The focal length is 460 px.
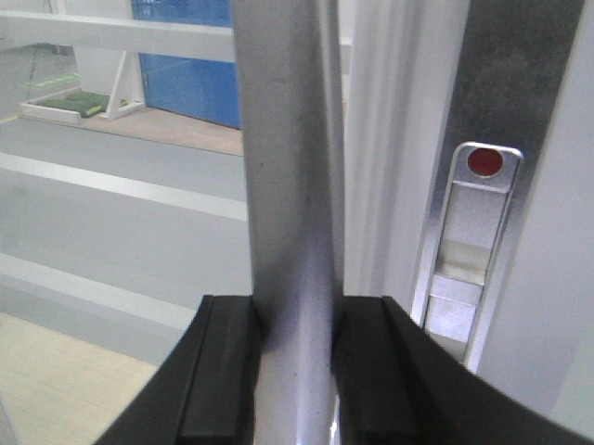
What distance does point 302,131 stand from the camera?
0.289 ft

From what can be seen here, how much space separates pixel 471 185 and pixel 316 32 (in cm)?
13.9

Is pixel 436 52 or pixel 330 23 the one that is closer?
pixel 330 23

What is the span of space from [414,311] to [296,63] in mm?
176

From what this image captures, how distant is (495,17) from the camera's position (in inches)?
6.55

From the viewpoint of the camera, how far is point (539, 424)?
6.2 cm

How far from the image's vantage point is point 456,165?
203mm

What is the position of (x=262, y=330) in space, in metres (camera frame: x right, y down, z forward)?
(-0.008, 0.027, 0.100)

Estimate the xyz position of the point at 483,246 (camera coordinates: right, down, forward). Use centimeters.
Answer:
(8.3, 1.7, 20.6)

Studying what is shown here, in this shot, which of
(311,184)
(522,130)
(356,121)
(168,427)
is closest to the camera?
(168,427)

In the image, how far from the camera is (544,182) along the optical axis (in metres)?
0.184

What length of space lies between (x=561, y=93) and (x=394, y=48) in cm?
8.0

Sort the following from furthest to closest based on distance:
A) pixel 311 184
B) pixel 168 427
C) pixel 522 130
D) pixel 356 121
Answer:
pixel 356 121, pixel 522 130, pixel 311 184, pixel 168 427

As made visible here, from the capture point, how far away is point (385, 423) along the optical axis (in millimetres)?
67

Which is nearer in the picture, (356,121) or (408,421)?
(408,421)

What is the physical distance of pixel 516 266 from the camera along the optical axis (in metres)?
0.200

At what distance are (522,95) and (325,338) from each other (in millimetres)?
125

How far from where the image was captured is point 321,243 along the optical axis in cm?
9.5

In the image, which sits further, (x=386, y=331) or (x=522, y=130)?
(x=522, y=130)

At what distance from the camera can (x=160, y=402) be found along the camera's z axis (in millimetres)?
70

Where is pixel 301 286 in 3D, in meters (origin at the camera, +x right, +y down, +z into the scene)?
(0.001, 0.017, 0.096)

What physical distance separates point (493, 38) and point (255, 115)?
12.2 cm
